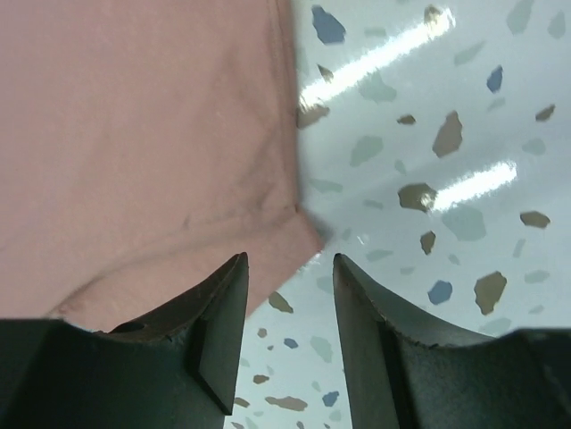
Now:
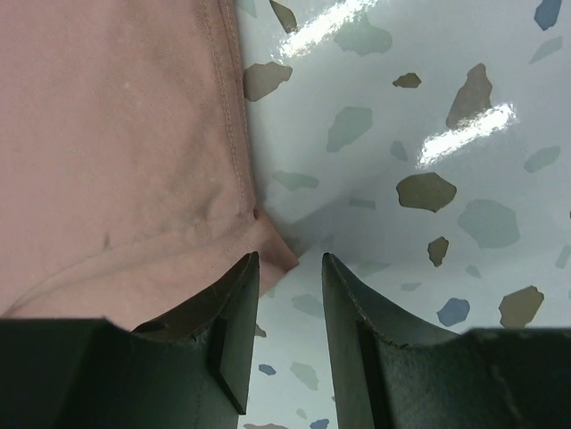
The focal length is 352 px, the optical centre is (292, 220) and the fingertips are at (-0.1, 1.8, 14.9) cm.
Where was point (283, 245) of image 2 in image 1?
[314, 233]
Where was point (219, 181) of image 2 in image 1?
[274, 182]
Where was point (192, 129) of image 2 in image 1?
[260, 144]
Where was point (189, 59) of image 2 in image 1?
[263, 99]
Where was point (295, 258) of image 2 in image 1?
[322, 244]
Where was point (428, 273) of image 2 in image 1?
[421, 260]
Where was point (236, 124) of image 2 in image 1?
[289, 143]
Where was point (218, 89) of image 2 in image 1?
[280, 119]
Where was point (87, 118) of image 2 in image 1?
[184, 135]
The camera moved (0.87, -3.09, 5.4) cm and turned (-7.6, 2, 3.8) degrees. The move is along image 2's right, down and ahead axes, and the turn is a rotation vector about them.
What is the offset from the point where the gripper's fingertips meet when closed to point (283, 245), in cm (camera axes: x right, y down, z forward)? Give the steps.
In image 1: (314, 233)
Lens distortion: small
With the camera's turn undone = (314, 233) rotated by (7.6, -2, -3.8) degrees = (301, 185)
Parallax in y = 185 - 245 = -60 px
Pixels from centre = 185 - 220 = -35 px
Depth = (focal length × move down - pixels from centre × move ahead) / parallax = (352 × (-3.09) - (-35) × 5.4) / (-60) = (-1087.68 - (-189)) / (-60) = -898.68 / (-60) = 15.0 cm
Right of the camera = (x - centre x) × depth / focal length = (283 - 292) × 15.0 / 352 = -0.4 cm
Down from the camera = (y - centre y) × depth / focal length = (245 - 220) × 15.0 / 352 = 1.1 cm
From the fingertips = (right, down, depth) - fingertips = (-0.4, 1.1, 15.0) - (-0.1, 1.8, 14.9) = (-0.3, -0.7, 0.1) cm
Would closing now pinch that exact spot? maybe
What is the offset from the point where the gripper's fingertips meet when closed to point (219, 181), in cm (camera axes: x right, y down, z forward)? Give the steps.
In image 1: (274, 182)
Lens distortion: small
With the camera's turn undone = (274, 182) rotated by (7.6, -2, -3.8) degrees = (257, 135)
Parallax in y = 135 - 181 = -46 px
Pixels from centre = 135 - 220 = -85 px
Depth = (focal length × move down - pixels from centre × move ahead) / parallax = (352 × (-3.09) - (-85) × 5.4) / (-46) = (-1087.68 - (-459)) / (-46) = -628.68 / (-46) = 13.7 cm
Right of the camera = (x - centre x) × depth / focal length = (219 - 292) × 13.7 / 352 = -2.8 cm
Down from the camera = (y - centre y) × depth / focal length = (181 - 220) × 13.7 / 352 = -1.5 cm
From the fingertips = (right, down, depth) - fingertips = (-2.8, -1.5, 13.7) - (-0.1, 1.8, 14.9) = (-2.7, -3.3, -1.2) cm
Would closing now pinch that exact spot? no
